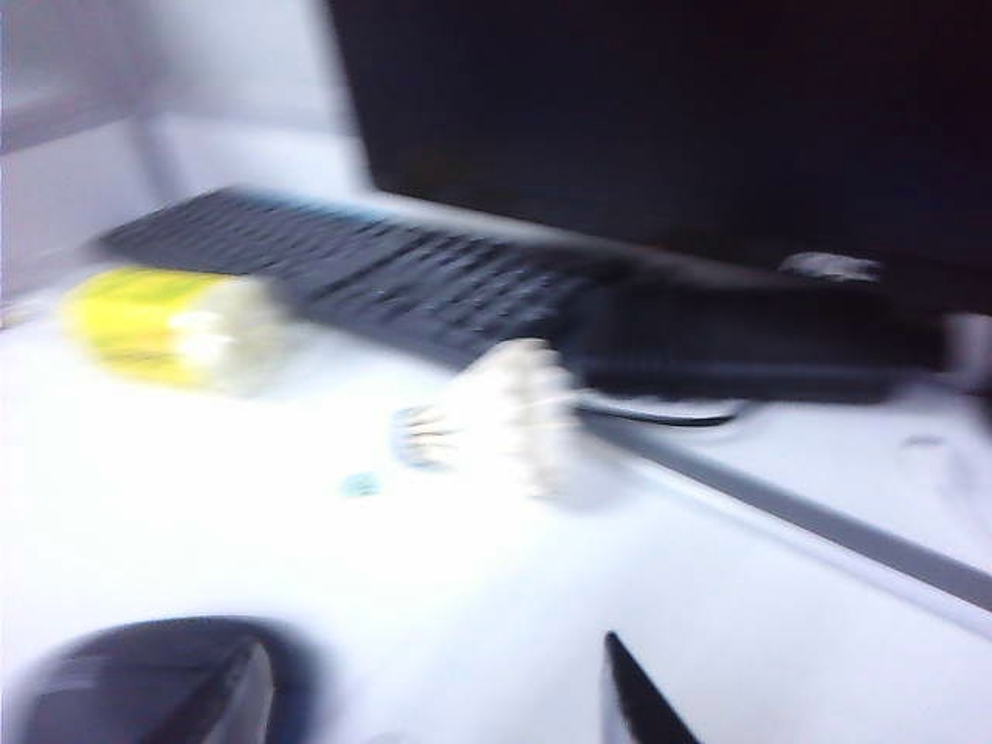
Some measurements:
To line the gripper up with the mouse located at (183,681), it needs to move 9.0 centimetres to the left.
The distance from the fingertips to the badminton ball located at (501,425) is 18.5 centimetres.
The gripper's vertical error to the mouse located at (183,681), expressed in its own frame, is 11.2 centimetres down.
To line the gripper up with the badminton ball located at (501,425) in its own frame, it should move 0.4 centimetres to the right and 8.4 centimetres down.
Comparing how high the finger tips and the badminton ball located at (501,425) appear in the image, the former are lower.
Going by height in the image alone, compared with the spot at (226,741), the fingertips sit higher.
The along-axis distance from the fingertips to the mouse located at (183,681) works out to 7.0 centimetres.
